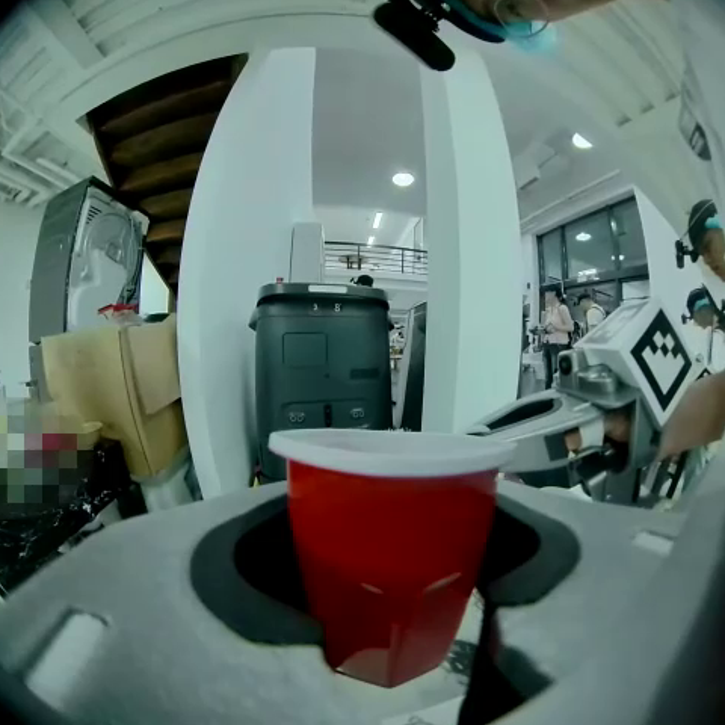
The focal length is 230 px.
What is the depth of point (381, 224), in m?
4.726
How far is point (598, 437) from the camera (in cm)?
12.1
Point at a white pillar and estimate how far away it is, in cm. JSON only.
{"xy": [262, 257], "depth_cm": 112.0}
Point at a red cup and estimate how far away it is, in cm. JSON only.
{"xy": [385, 549], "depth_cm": 6.3}
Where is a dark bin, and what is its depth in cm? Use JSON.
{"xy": [323, 373], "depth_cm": 81.7}
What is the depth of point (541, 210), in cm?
457.7
